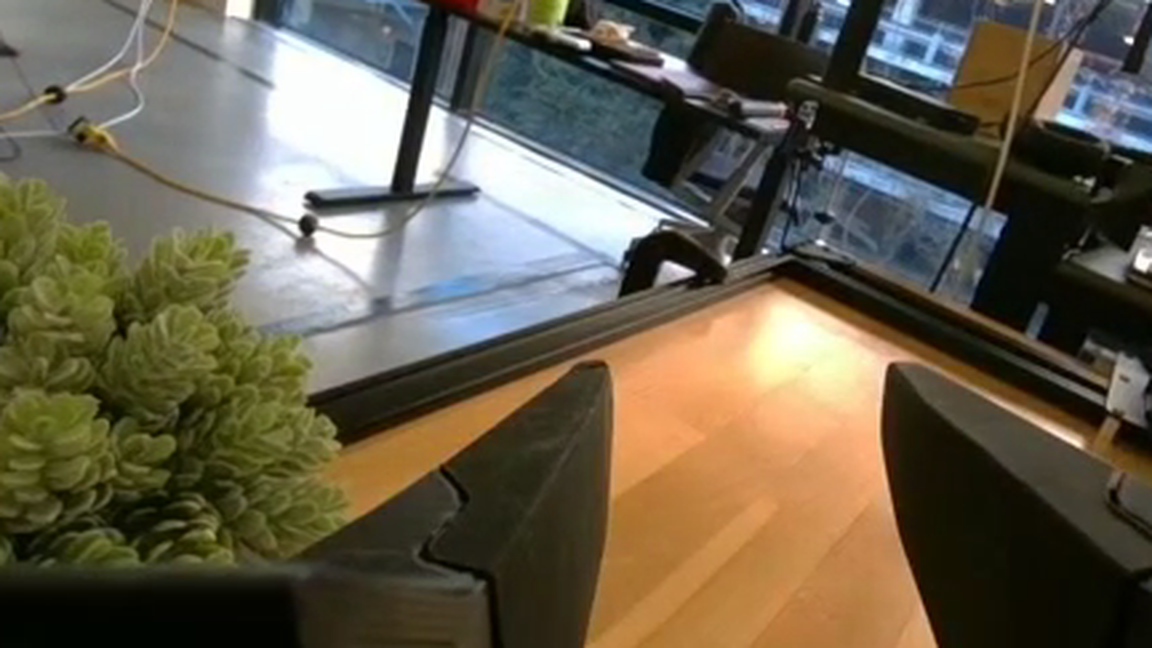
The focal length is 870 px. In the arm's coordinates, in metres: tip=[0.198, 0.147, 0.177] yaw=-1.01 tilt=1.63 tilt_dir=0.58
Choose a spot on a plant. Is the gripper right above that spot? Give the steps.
Plant: at (38, 366)
Going straight down, the gripper lands: below the picture
Error right in the picture ≈ -0.127 m
Error up in the picture ≈ 0.062 m
Picture right, in the arm's axes = (cos(yaw), sin(yaw)) = (cos(-1.01), sin(-1.01)) = (0.532, -0.847)
Picture up, in the arm's axes = (-sin(yaw), cos(yaw)) = (0.847, 0.532)
Move = error right × picture right + error up × picture up = -0.127 × (0.532, -0.847) + 0.062 × (0.847, 0.532) = (-0.015, 0.141) m
Goal = tip + move = (0.198, 0.147) + (-0.015, 0.141) = (0.183, 0.288) m
Length of the move = √((-0.015)² + 0.141²) = 0.142 m
Lined up (within 0.02 m)? 0.142 ≥ 0.02, so no
